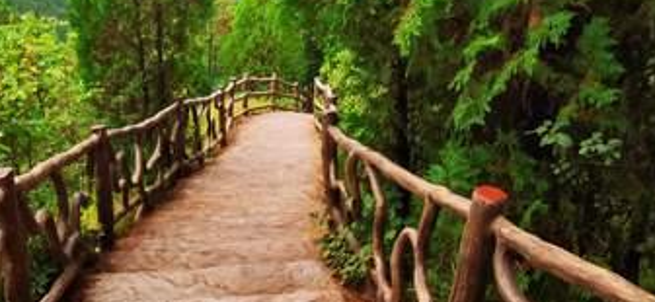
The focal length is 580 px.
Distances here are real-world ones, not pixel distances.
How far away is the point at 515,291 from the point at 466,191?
1.20 meters

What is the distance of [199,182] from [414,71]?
486 cm

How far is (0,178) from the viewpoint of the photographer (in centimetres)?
289

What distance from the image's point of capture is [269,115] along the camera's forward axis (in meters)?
19.3

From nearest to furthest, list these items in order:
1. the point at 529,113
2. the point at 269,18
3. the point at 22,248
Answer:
the point at 22,248 → the point at 529,113 → the point at 269,18

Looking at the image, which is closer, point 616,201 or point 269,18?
point 616,201

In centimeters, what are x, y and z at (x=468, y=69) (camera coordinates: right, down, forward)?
(75, -45, 327)

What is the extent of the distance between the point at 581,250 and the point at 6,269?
336 cm

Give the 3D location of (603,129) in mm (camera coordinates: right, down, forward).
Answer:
(1469, -130, 3417)

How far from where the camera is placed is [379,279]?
3.85 m

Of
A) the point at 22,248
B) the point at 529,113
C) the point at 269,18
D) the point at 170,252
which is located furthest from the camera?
the point at 269,18

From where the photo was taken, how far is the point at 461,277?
8.88ft

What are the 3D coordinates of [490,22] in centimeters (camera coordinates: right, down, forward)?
(94, -77, 356)

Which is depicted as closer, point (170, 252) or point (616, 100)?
point (616, 100)

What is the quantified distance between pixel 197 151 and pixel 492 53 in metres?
6.55

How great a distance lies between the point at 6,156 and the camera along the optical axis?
5321 mm

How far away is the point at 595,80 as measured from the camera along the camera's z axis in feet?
10.0

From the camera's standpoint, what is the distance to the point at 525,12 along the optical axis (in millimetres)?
3271

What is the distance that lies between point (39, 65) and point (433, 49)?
4.23m

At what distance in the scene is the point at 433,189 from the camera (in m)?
3.05

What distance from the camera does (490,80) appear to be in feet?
11.3

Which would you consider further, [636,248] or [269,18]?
[269,18]

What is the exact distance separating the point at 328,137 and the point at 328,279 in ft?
5.28
